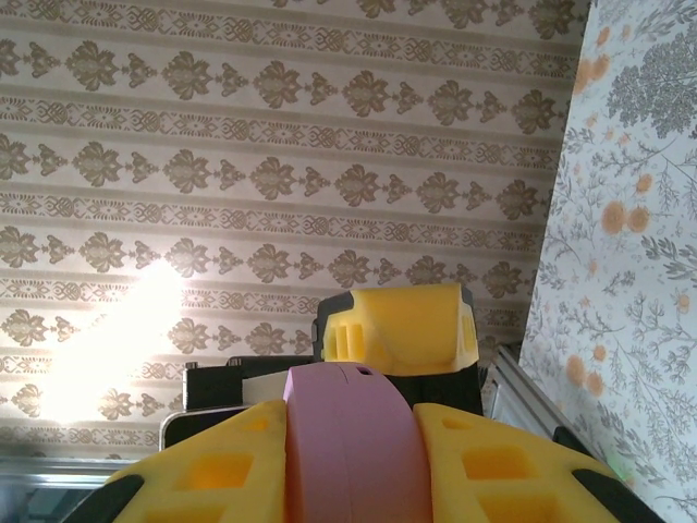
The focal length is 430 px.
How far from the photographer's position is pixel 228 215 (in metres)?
0.692

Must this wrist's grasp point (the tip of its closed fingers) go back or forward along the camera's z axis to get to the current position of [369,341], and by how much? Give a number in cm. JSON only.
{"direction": "forward", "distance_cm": 2.8}

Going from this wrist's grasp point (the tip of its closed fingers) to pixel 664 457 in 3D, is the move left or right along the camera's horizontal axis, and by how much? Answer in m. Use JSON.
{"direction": "right", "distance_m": 0.302}

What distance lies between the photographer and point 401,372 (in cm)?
10.8

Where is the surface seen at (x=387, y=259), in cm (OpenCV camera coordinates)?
(6.1, -0.2, 72.9)

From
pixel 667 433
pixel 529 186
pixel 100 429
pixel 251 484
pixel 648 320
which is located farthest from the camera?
pixel 100 429

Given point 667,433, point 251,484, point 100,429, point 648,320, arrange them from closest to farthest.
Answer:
point 251,484 → point 667,433 → point 648,320 → point 100,429

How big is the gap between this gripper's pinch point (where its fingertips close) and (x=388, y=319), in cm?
3.3

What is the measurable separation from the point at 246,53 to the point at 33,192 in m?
0.400

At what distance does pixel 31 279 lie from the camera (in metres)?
0.697

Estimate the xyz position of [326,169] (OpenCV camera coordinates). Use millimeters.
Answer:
(-41, -147, 683)

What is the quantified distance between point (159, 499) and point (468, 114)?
0.705 metres

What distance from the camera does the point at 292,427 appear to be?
77mm

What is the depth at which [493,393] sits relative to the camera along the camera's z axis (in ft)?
2.576

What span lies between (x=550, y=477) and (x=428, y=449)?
0.064 ft

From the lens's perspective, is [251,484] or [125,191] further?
[125,191]

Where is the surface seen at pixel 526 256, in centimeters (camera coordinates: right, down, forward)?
(30.6, -0.8, 74.2)

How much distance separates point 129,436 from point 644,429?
32.08 inches

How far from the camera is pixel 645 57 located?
0.469 m

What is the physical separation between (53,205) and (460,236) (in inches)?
26.08

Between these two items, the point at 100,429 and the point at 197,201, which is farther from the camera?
the point at 100,429

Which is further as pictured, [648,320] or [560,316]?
[560,316]

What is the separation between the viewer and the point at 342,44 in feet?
2.088

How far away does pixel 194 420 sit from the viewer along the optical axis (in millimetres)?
159

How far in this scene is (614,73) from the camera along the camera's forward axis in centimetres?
51.6

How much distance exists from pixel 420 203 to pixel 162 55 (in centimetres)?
45.4

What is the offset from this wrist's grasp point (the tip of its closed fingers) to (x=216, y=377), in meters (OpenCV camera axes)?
(-0.058, 0.013, 0.083)
